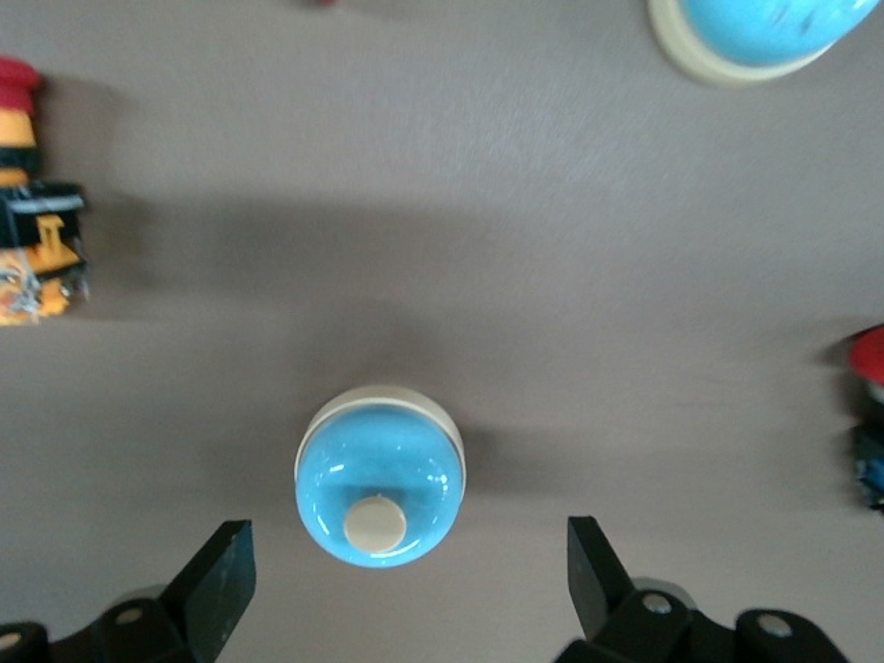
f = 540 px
The gripper-frame move from the fingertips to the blue bell is 1.0 centimetres to the left, 1.3 centimetres up and 1.0 centimetres forward.
